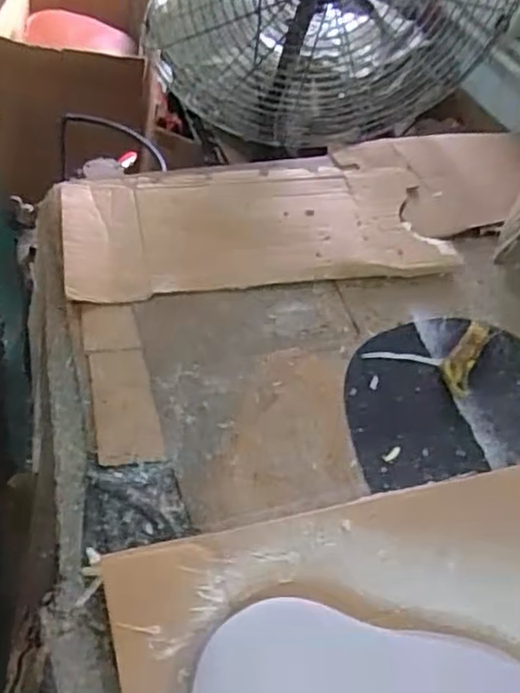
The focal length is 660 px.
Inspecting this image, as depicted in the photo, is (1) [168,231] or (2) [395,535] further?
(1) [168,231]

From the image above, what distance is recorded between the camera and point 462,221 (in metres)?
1.145

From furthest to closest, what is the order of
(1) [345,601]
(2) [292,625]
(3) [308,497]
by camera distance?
1. (3) [308,497]
2. (1) [345,601]
3. (2) [292,625]

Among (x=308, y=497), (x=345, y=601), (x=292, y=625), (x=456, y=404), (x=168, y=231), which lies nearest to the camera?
(x=292, y=625)

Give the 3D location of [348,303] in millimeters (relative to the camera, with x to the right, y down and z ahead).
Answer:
(126, -65, 987)

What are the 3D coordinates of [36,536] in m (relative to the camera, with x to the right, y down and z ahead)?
(-0.466, 0.393, 1.362)

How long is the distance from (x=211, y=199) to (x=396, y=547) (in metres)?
0.595

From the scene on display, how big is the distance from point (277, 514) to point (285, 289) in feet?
1.111

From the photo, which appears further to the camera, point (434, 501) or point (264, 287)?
point (264, 287)

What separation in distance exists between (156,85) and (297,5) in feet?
1.951

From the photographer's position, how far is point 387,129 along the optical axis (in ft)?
4.694

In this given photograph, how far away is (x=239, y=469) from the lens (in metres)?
0.804

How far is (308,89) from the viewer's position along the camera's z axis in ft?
4.383

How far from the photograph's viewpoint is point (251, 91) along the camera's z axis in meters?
1.297

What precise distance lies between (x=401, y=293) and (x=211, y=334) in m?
0.305

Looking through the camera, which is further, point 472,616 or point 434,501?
point 434,501

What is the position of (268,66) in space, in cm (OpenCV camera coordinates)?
(1.4, -54.2, 125.6)

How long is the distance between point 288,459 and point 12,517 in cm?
80.3

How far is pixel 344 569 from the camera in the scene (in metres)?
0.751

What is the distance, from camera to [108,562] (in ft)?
2.331

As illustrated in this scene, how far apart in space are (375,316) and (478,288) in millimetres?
189

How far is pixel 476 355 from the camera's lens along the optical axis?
0.965 metres

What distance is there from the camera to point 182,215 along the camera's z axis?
3.409 ft
